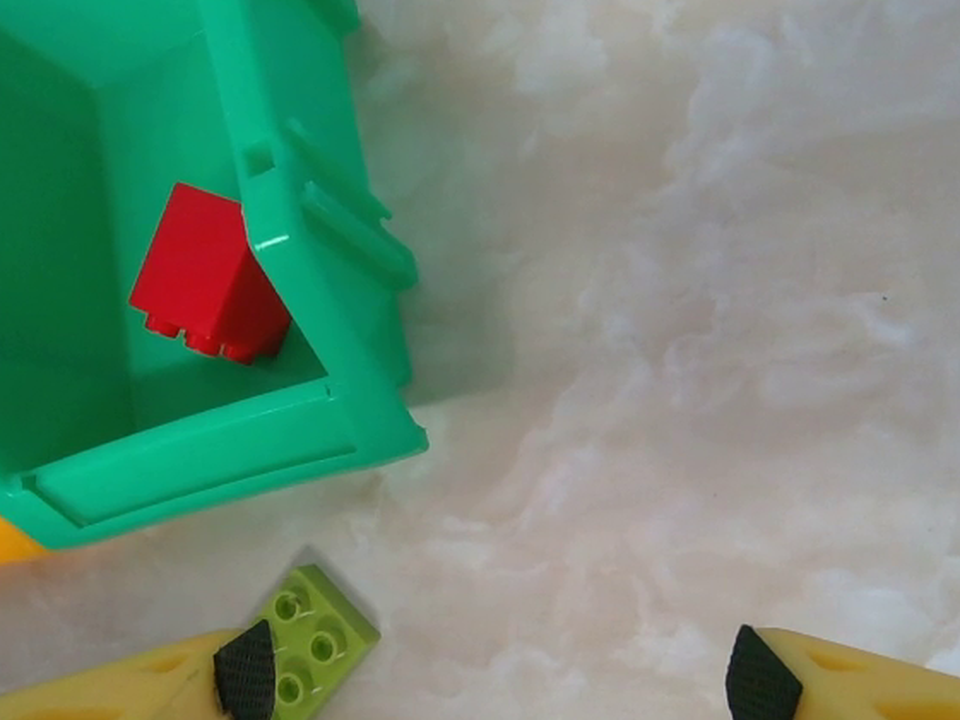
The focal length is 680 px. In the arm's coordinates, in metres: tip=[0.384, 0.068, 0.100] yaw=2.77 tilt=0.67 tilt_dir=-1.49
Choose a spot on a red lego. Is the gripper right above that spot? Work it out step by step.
Red lego: pixel (204, 286)
Going straight down, the gripper lands at: (608, 587)
Gap right in the image ≈ -0.103 m
Gap up in the image ≈ 0.082 m
Image right, in the arm's axes = (cos(yaw), sin(yaw)) = (cos(2.77), sin(2.77)) = (-0.932, 0.363)
Image up, in the arm's axes = (-sin(yaw), cos(yaw)) = (-0.363, -0.932)
Move = gap right × image right + gap up × image up = -0.103 × (-0.932, 0.363) + 0.082 × (-0.363, -0.932) = (0.066, -0.114) m
Target = tip + move = (0.384, 0.068) + (0.066, -0.114) = (0.450, -0.046) m
Distance to move = √(0.066² + (-0.114)²) = 0.132 m
Lined up (within 0.02 m)? 0.132 ≥ 0.02, so no
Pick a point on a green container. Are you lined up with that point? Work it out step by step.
Green container: pixel (93, 428)
Going straight down, the gripper lands at: (608, 587)
Gap right in the image ≈ -0.154 m
Gap up in the image ≈ 0.046 m
Image right, in the arm's axes = (cos(yaw), sin(yaw)) = (cos(2.77), sin(2.77)) = (-0.932, 0.363)
Image up, in the arm's axes = (-sin(yaw), cos(yaw)) = (-0.363, -0.932)
Move = gap right × image right + gap up × image up = -0.154 × (-0.932, 0.363) + 0.046 × (-0.363, -0.932) = (0.127, -0.099) m
Target = tip + move = (0.384, 0.068) + (0.127, -0.099) = (0.511, -0.031) m
Distance to move = √(0.127² + (-0.099)²) = 0.161 m
Lined up (within 0.02 m)? 0.161 ≥ 0.02, so no
